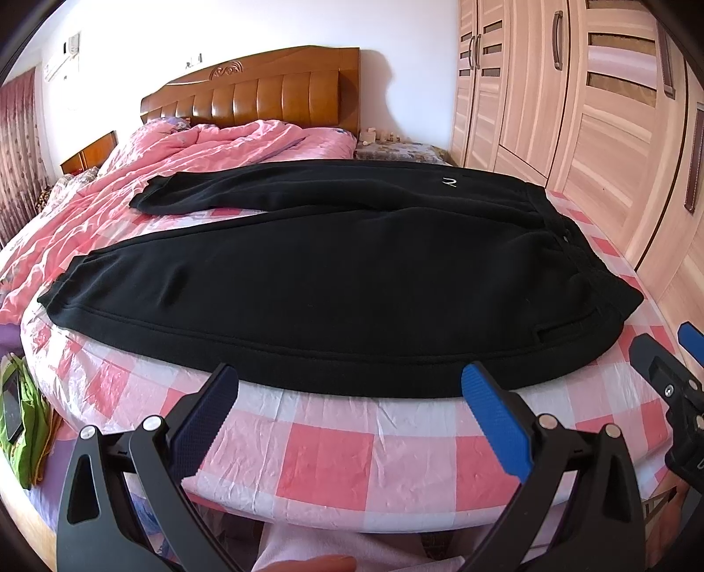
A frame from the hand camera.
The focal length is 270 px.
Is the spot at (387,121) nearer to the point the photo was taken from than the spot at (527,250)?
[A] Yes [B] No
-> [B] No
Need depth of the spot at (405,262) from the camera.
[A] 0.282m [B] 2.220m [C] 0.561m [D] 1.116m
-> [A] 0.282m
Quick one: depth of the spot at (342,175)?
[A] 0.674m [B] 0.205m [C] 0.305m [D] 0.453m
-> [D] 0.453m
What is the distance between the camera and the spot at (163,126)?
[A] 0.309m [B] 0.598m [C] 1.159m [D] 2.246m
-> [C] 1.159m
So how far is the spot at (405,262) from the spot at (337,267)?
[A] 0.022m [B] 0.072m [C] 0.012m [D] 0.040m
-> [B] 0.072m
